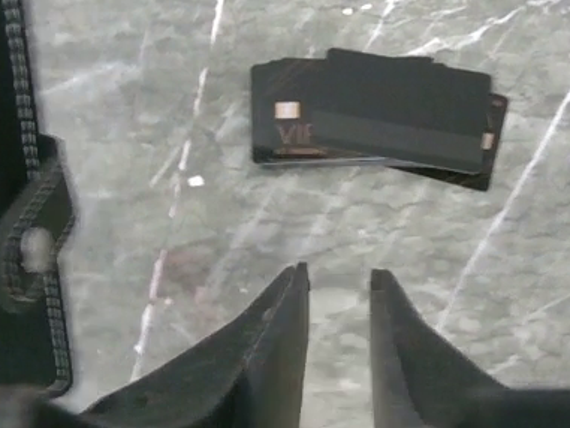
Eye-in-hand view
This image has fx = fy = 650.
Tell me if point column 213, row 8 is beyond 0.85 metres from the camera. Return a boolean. False
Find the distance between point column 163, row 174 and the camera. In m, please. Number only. 0.338
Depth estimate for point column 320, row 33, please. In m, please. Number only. 0.346
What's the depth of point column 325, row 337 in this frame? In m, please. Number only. 0.310
